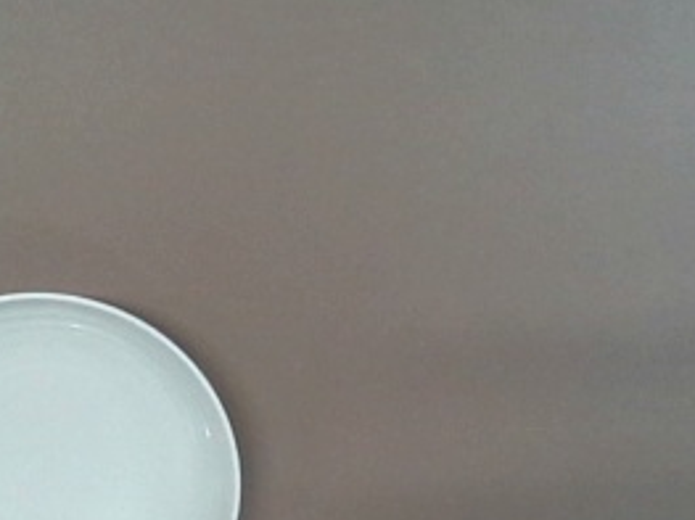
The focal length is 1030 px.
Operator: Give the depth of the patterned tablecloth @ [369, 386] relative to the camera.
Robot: Not in view
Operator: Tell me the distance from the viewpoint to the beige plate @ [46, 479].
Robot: 50.7 cm
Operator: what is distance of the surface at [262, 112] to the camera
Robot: 51.0 cm
